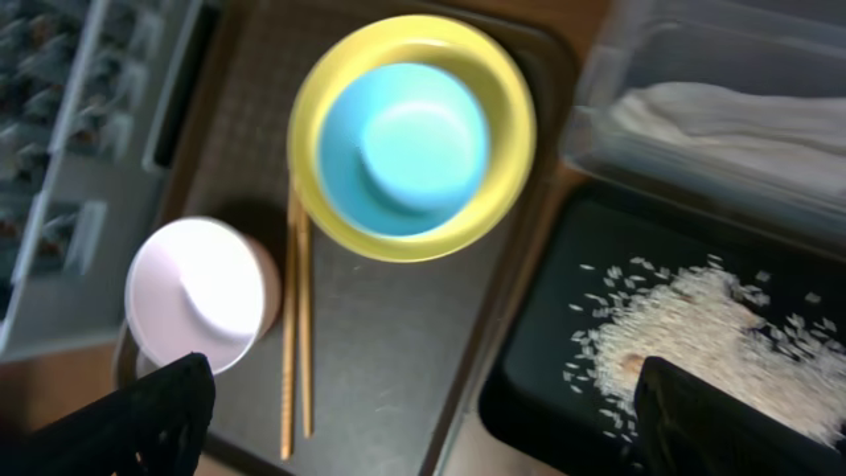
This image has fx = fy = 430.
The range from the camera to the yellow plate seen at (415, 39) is 330 millimetres.
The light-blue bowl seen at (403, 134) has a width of 119 millimetres.
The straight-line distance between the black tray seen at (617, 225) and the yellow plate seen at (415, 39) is 207 millimetres.
